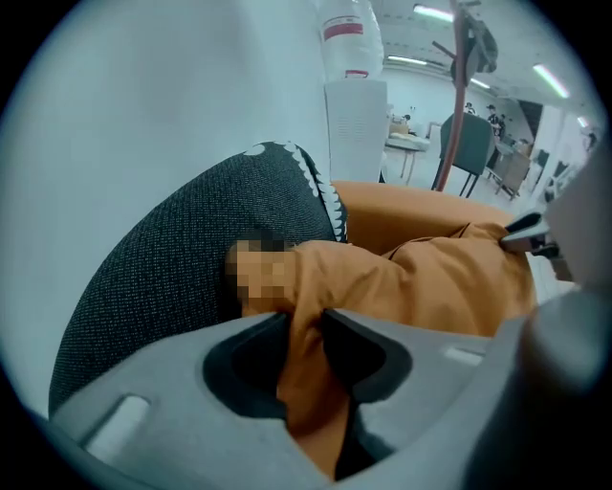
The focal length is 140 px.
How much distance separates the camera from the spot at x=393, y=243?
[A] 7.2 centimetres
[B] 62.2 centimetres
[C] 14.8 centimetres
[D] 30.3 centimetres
[D] 30.3 centimetres
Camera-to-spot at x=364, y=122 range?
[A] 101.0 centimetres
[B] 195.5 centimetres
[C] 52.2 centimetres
[C] 52.2 centimetres
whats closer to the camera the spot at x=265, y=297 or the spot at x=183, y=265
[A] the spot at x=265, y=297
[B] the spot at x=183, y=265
[B] the spot at x=183, y=265
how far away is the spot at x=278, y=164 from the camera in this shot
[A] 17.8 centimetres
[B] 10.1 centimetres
[A] 17.8 centimetres
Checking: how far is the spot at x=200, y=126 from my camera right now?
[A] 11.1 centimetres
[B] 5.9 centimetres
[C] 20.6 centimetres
[A] 11.1 centimetres
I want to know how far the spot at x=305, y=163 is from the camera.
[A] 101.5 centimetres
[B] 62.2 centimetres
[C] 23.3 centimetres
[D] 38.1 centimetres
[C] 23.3 centimetres
